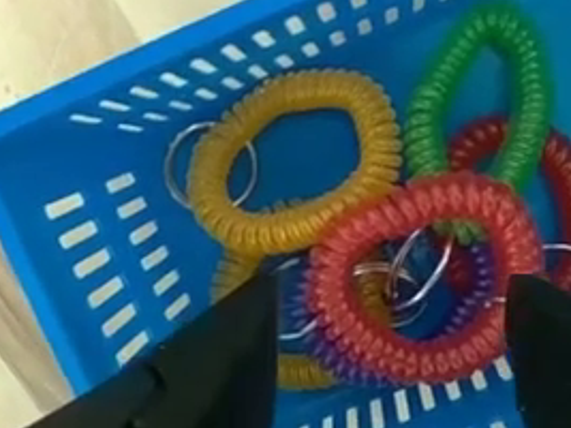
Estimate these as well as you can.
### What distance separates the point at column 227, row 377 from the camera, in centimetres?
7.2

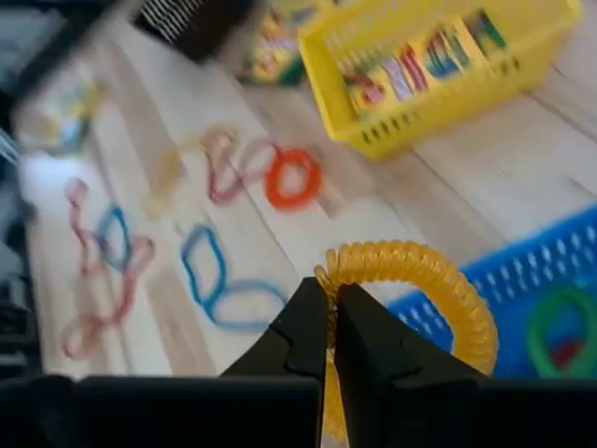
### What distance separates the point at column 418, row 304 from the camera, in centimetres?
20.5

